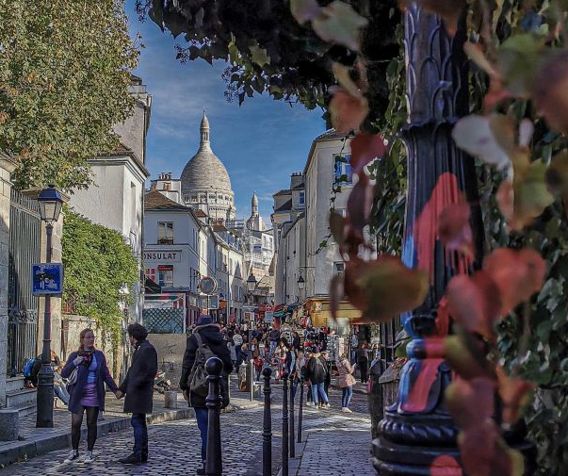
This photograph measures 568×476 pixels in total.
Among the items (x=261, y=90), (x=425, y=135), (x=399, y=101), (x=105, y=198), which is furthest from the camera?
(x=105, y=198)

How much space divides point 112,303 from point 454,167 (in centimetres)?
2228

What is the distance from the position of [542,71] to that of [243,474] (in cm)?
877

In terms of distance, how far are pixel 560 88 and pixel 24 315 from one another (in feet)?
51.9

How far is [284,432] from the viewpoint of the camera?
8069 millimetres

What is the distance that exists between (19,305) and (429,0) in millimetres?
15408

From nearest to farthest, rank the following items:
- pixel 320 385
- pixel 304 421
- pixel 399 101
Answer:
1. pixel 399 101
2. pixel 304 421
3. pixel 320 385

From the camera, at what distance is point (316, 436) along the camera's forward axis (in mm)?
12938

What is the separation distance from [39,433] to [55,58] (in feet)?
38.5

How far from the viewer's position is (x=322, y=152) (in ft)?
140

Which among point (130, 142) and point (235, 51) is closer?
point (235, 51)

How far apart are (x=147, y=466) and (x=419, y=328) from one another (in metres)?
8.35

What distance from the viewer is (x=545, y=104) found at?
819mm

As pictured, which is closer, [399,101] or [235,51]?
[399,101]

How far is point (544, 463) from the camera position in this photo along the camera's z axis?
1.84 metres

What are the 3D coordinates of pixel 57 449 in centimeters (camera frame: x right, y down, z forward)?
(-328, 306, 1111)

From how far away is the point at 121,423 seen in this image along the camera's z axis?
45.9 feet

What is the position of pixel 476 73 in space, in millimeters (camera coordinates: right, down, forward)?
(523, -449, 2110)

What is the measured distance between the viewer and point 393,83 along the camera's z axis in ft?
11.5

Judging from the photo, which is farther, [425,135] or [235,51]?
[235,51]

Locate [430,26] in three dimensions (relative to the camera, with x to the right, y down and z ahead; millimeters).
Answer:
(332, -476, 1747)

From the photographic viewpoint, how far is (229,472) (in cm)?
917

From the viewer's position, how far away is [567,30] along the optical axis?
105 cm
